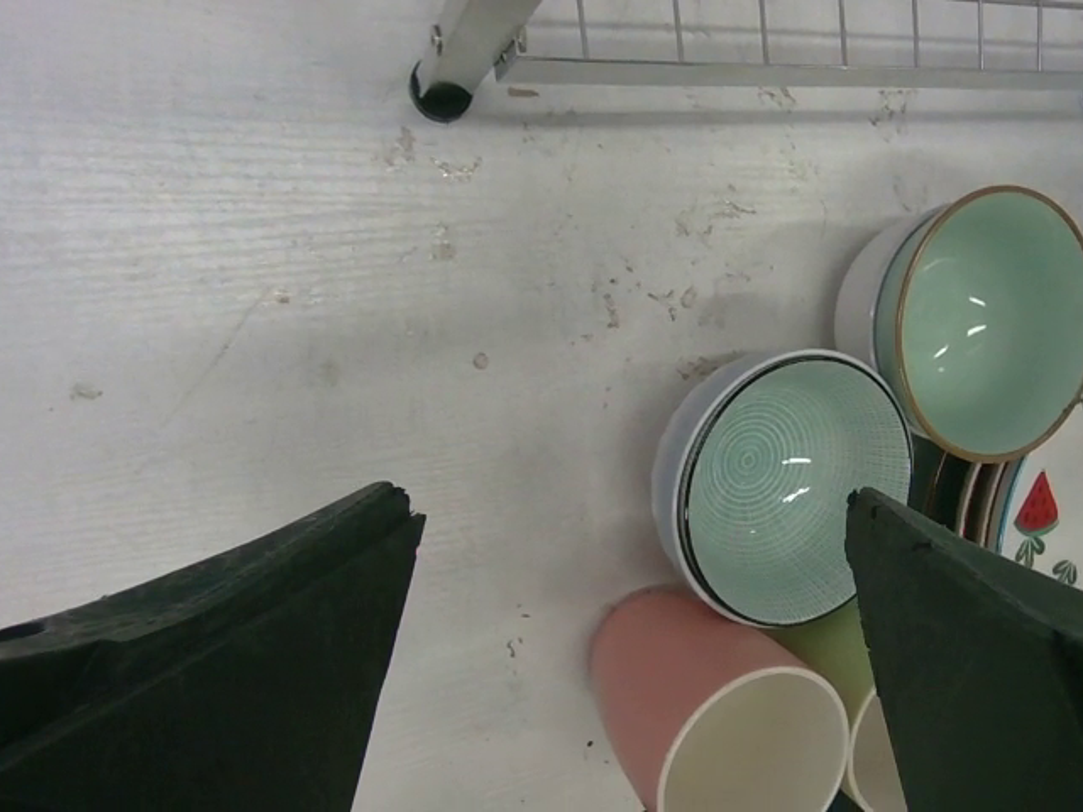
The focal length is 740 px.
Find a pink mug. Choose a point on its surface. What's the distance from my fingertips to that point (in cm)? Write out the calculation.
Where the fingertips would meet: at (625, 498), depth ≈ 14.9 cm
Pink mug: at (726, 726), depth ≈ 31.6 cm
Forward = object depth - fingertip depth = 31.6 - 14.9 = 16.7 cm
Right of the fingertips ≈ 3.8 cm
Down from the fingertips ≈ 11.8 cm
Total distance = sqrt(forward^2 + right^2 + down^2) = sqrt(16.7^2 + 3.8^2 + 11.8^2) = 20.8 cm
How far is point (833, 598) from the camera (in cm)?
31.6
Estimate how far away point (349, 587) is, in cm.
11.7
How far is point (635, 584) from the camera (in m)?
0.351
